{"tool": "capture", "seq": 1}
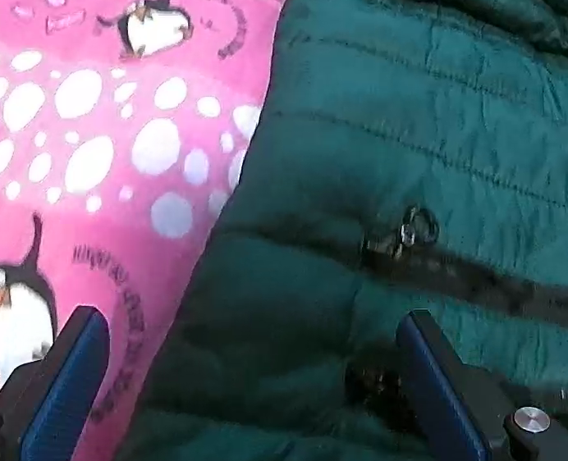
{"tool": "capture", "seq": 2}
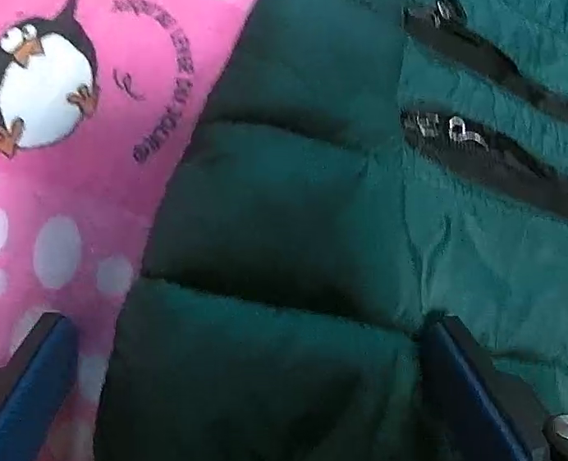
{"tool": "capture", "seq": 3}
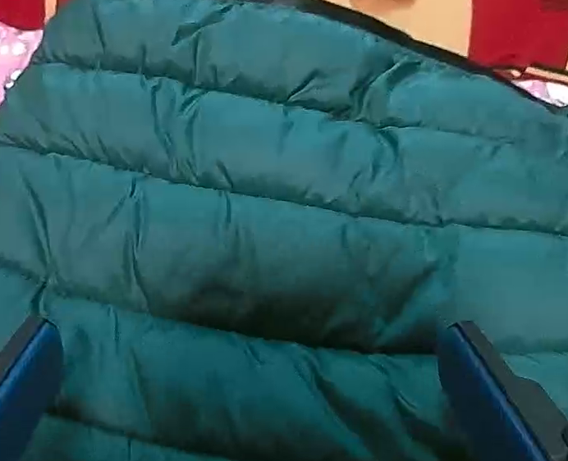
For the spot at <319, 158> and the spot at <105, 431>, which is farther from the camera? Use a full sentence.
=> Checking the spot at <319, 158> against the spot at <105, 431>, the farther from the camera turns out to be the spot at <319, 158>.
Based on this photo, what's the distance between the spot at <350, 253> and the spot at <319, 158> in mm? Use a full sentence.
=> The vector from the spot at <350, 253> to the spot at <319, 158> has a length of 35 millimeters.
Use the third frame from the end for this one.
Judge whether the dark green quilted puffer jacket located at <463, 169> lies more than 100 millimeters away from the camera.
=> Yep.
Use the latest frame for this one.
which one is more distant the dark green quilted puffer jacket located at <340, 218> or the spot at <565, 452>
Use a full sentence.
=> Seen from the camera, of the dark green quilted puffer jacket located at <340, 218> and the spot at <565, 452> the further one is the dark green quilted puffer jacket located at <340, 218>.
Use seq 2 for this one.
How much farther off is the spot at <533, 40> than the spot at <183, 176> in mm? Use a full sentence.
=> The spot at <533, 40> sits deeper in the scene than the spot at <183, 176>, by 61 millimeters.
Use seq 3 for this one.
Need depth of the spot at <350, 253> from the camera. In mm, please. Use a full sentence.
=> From where the picture was taken, the spot at <350, 253> is about 151 millimeters away.
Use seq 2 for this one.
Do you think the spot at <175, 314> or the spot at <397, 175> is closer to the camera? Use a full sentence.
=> Between the spot at <175, 314> and the spot at <397, 175>, the one more in the foreground is the spot at <175, 314>.
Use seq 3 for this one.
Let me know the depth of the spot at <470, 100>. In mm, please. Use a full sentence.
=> Looking through the camera, the spot at <470, 100> is about 191 millimeters away.
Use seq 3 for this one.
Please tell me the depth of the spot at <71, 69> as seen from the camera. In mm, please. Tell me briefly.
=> The depth of the spot at <71, 69> is 173 millimeters.
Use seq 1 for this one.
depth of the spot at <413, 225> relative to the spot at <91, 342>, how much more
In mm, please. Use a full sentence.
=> Along the optical axis, the spot at <413, 225> is offset behind the spot at <91, 342> by 55 millimeters.
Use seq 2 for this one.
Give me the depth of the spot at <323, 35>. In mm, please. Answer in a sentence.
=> The distance between the camera and the spot at <323, 35> comes out to 129 millimeters.
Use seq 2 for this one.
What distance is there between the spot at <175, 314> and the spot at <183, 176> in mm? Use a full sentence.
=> The vector from the spot at <175, 314> to the spot at <183, 176> has a length of 31 millimeters.
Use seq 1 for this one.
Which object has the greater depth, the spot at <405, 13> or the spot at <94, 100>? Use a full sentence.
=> Of the spot at <405, 13> and the spot at <94, 100>, the more distant from the viewpoint is the spot at <405, 13>.
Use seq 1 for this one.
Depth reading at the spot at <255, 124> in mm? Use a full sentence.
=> The range from the camera to the spot at <255, 124> is 187 millimeters.
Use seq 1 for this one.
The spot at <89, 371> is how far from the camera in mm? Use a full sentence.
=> The picture puts the spot at <89, 371> at a depth of 101 millimeters.
